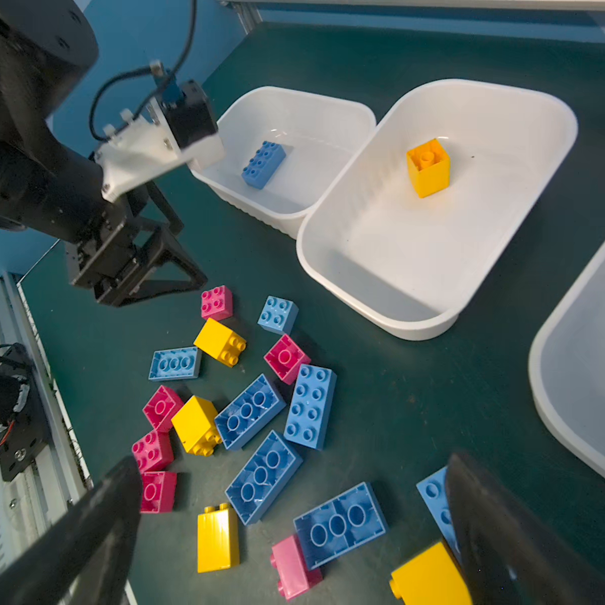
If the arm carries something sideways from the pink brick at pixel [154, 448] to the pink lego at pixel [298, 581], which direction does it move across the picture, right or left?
right
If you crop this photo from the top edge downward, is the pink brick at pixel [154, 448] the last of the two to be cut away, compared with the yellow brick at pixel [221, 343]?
yes
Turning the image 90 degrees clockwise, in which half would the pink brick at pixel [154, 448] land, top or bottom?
top
